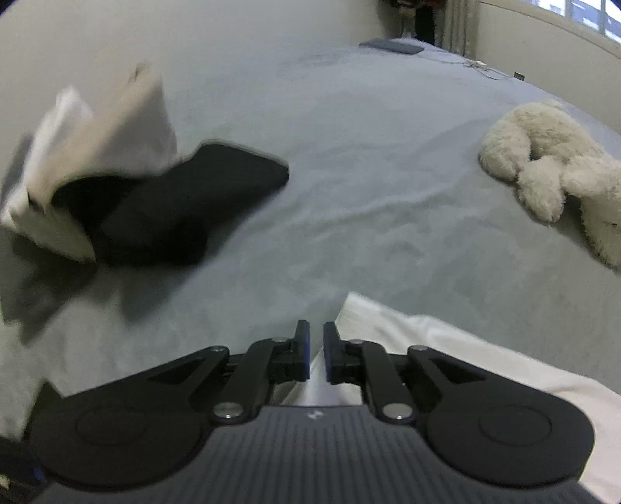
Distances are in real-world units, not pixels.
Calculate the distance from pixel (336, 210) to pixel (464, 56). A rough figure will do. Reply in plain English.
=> Looks like 224 centimeters.
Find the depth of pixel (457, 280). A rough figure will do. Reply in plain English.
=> About 20 centimeters from the camera.
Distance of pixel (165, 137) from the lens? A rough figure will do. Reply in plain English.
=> Its depth is about 32 centimeters.
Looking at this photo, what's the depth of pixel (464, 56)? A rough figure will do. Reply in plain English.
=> It's about 155 centimeters away.
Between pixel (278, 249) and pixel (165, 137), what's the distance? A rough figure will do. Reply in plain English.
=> ~24 centimeters
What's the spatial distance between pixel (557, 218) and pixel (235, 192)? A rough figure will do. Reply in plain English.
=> That's roughly 35 centimeters.
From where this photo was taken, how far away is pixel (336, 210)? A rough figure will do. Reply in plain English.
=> Roughly 26 centimeters.
